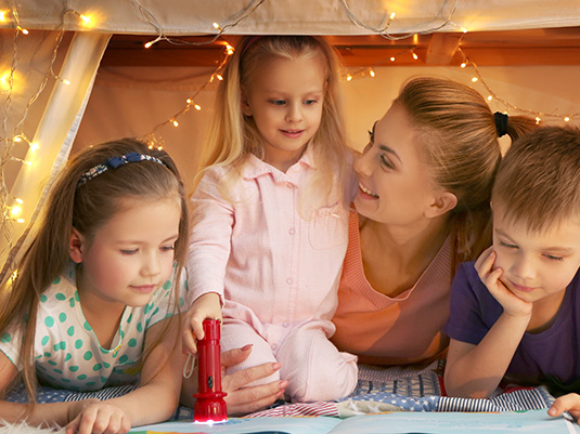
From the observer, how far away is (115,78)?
2.05 metres

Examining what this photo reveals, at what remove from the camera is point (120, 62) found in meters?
2.04

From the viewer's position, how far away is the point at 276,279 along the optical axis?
1516mm

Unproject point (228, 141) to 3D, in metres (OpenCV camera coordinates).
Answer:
(-0.13, -0.16, 1.57)

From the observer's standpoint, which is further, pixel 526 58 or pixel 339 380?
pixel 526 58

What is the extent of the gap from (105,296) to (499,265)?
696mm

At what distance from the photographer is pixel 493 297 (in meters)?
1.33

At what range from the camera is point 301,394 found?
1.37 meters

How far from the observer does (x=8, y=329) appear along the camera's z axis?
1.26m

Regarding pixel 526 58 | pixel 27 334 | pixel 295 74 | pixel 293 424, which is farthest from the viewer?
pixel 526 58

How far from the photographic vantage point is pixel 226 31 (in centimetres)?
141

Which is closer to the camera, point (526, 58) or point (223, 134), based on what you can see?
point (223, 134)

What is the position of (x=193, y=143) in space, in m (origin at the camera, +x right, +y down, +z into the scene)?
(-0.27, -0.21, 2.08)

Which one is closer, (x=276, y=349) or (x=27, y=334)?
(x=27, y=334)

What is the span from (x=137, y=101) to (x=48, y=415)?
3.62ft

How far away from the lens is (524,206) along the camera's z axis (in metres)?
1.21

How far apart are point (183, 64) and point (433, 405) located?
4.12 ft

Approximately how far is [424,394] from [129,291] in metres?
0.58

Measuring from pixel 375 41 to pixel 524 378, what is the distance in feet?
3.07

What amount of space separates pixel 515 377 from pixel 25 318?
92cm

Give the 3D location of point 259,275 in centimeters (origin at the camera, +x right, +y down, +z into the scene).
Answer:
(-6, 12, 152)

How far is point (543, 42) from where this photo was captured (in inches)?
75.0

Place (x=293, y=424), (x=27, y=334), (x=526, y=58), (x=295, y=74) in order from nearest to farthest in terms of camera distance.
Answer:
1. (x=293, y=424)
2. (x=27, y=334)
3. (x=295, y=74)
4. (x=526, y=58)
